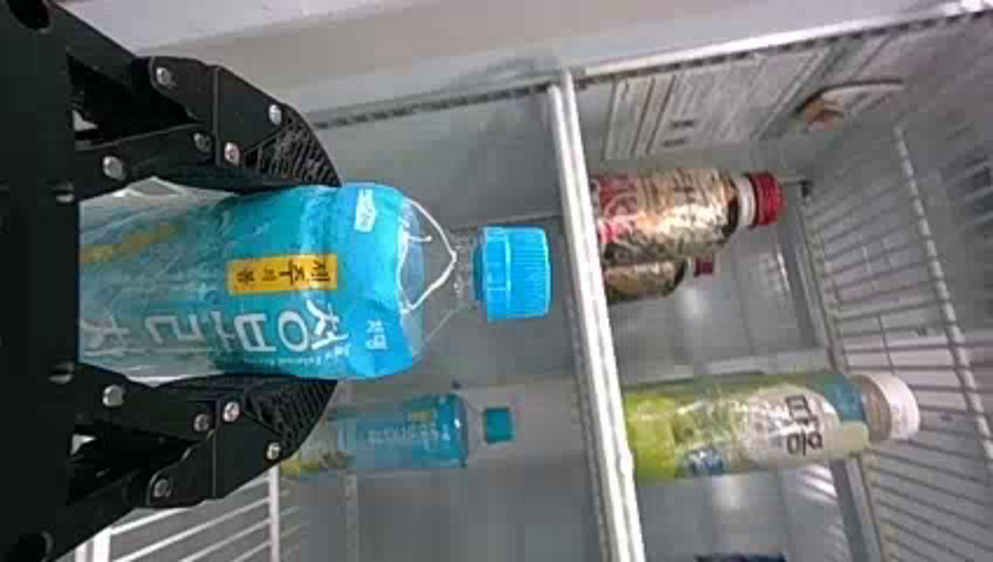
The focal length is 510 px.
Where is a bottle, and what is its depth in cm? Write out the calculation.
Pixel: (305, 282)
Edges: (314, 188), (314, 375)
Size in pixels = 375 - 188 = 187 px
Real size ~ 5.8 cm
Depth = focal length * real size / size in pixels = 510 * 5.8 / 187 = 15.8 cm
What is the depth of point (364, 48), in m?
0.28
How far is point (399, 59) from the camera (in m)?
0.30
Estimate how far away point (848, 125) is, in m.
0.44
